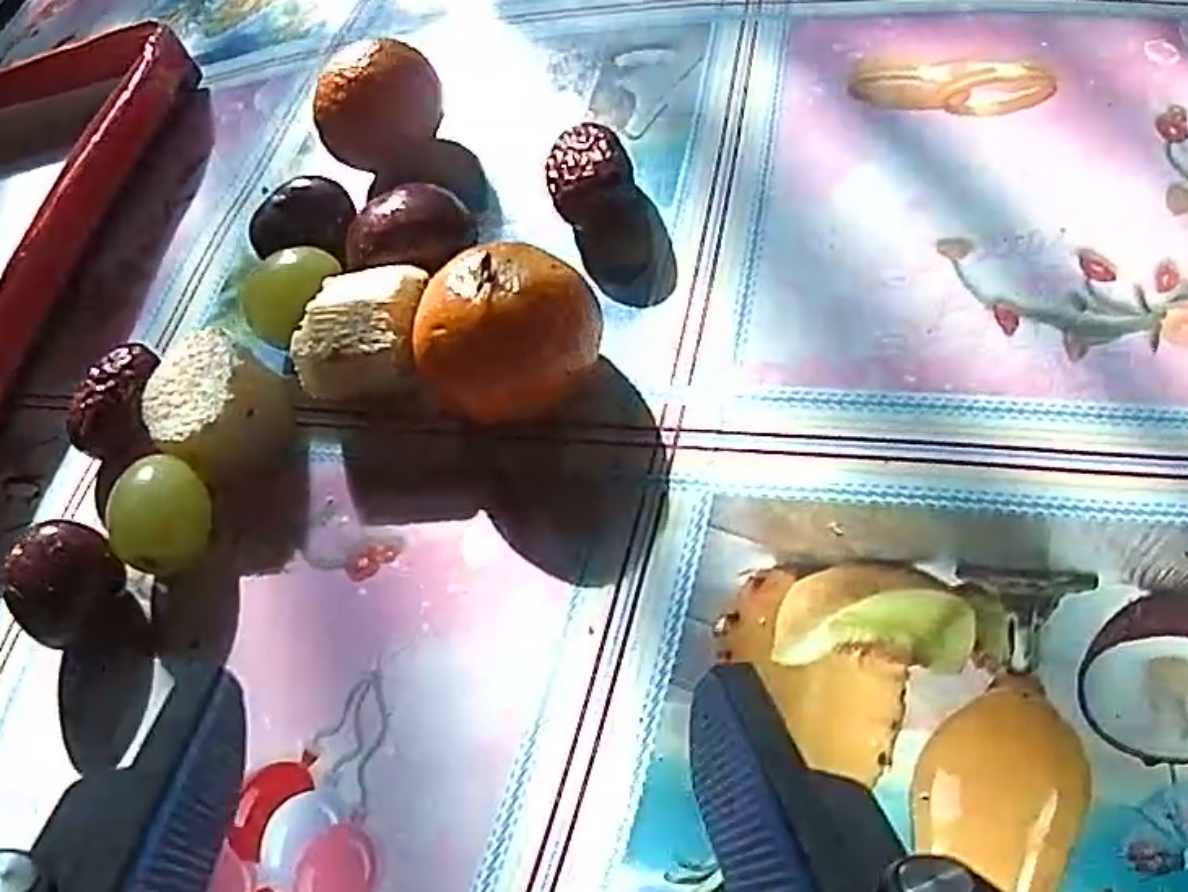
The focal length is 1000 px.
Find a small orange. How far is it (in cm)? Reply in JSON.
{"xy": [505, 337], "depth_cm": 18.1}
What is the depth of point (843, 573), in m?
0.158
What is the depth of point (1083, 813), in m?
0.120
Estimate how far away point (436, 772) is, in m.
0.164
